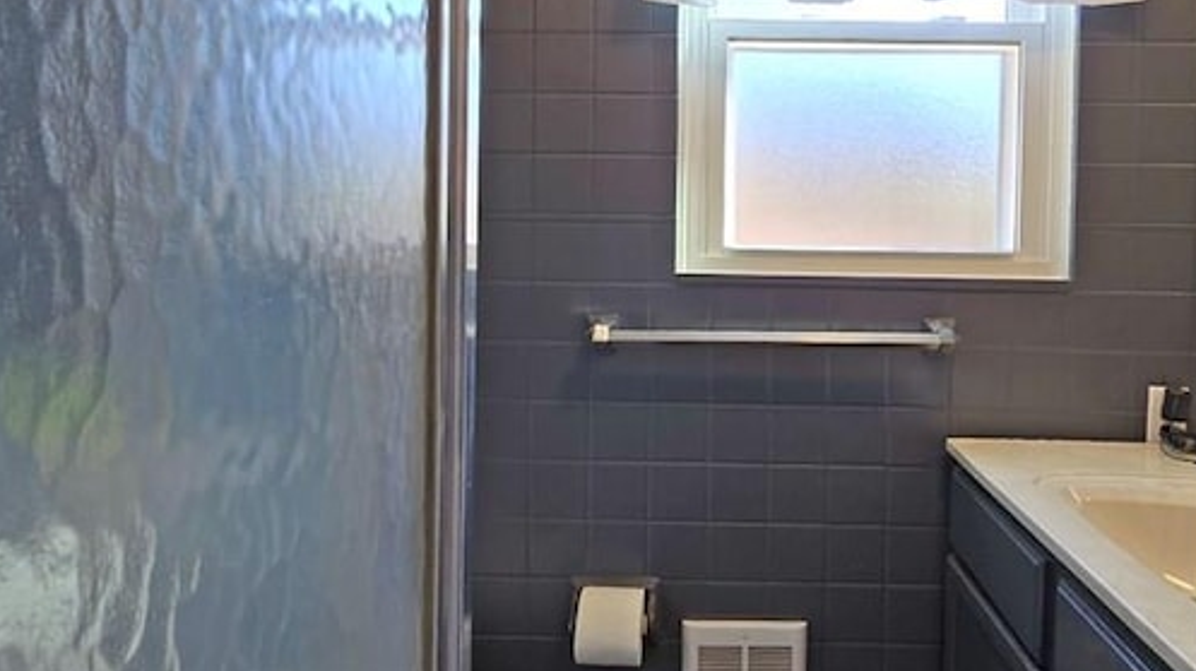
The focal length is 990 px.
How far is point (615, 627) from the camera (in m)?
1.86
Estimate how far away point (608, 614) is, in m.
1.95
